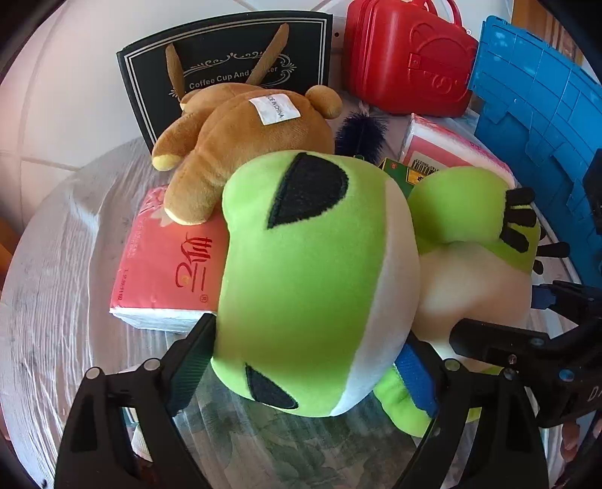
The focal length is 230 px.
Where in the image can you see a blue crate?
(542, 124)

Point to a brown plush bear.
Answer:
[241, 139]

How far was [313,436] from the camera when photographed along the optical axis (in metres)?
0.103

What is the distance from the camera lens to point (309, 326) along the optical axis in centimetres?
7.1

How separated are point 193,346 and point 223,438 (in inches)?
3.08

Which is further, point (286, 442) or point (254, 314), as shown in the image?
point (286, 442)

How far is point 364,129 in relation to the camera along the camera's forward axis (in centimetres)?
26.7

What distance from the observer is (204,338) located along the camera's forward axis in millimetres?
85

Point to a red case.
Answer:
(406, 60)

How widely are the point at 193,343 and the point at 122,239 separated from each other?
0.512ft

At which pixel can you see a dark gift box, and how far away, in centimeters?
(226, 68), 20.1 centimeters

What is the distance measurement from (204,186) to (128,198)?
150 mm

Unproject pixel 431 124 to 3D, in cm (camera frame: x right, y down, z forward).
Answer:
(10.9, -10.6, 14.6)

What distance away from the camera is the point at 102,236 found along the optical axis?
0.553ft

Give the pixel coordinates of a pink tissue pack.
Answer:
(169, 271)

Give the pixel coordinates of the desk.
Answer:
(57, 286)

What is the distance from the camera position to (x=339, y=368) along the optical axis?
0.233ft

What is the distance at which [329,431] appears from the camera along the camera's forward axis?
0.105m

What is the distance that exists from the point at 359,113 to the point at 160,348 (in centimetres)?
37.1

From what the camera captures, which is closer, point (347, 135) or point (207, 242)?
point (207, 242)

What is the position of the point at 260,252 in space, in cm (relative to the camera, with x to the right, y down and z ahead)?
(-1.4, 0.0, 7.9)

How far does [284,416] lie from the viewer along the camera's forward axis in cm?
11.0

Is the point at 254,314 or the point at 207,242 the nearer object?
the point at 254,314
